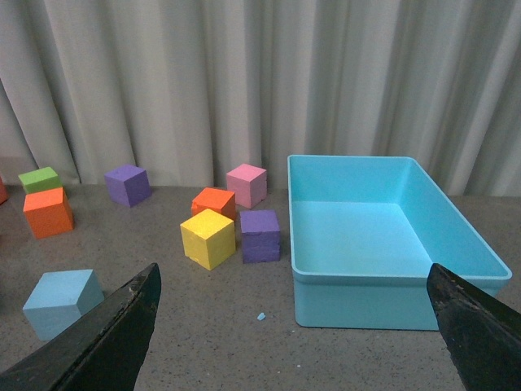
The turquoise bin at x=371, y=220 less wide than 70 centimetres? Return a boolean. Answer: True
